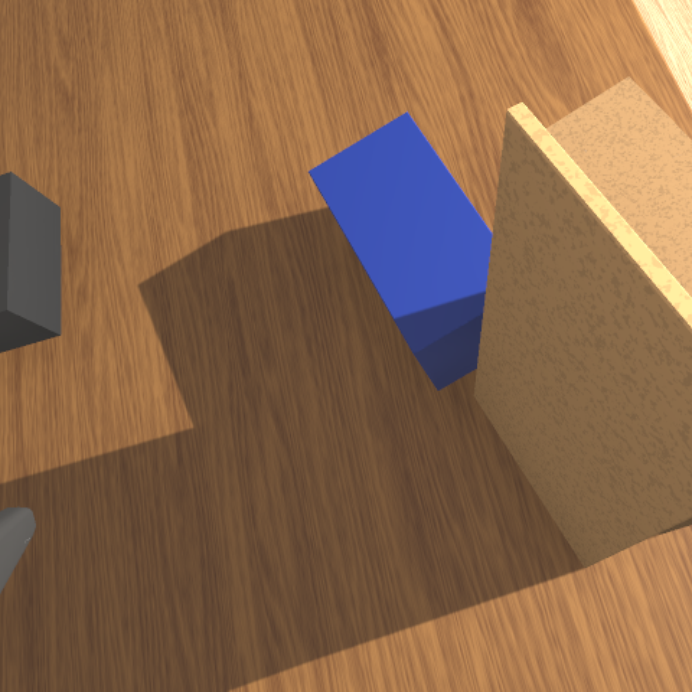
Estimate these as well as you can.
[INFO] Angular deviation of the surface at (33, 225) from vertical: 0 degrees
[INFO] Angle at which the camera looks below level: 64 degrees
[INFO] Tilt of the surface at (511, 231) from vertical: 10 degrees
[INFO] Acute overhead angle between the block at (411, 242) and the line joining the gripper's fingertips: 63 degrees
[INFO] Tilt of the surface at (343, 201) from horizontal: 0 degrees
